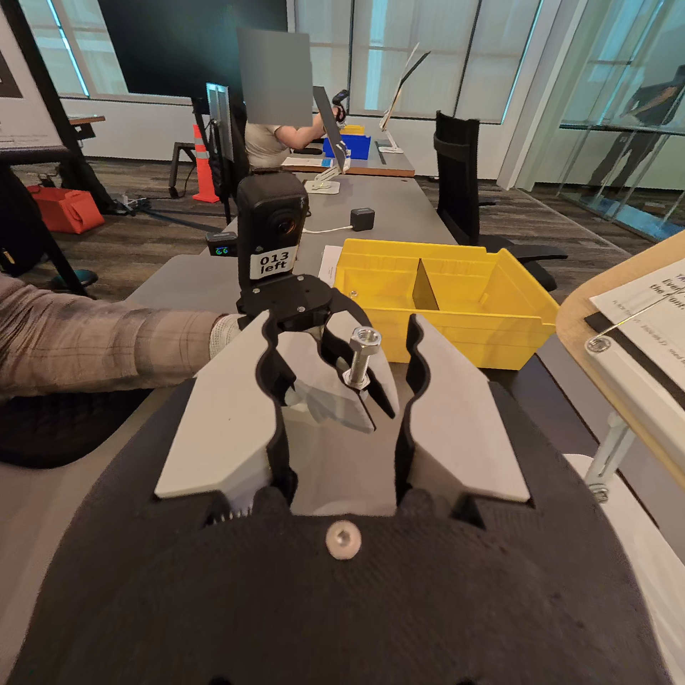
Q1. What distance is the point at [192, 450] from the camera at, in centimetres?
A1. Approx. 6.9 centimetres

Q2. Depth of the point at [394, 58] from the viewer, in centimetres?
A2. Approx. 385.4 centimetres

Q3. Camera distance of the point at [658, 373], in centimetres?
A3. Approx. 17.1 centimetres

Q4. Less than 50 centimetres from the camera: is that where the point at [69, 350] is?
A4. Yes

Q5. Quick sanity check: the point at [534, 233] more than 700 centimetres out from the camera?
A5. No

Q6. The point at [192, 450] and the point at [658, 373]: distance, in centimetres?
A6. Approx. 24.6 centimetres

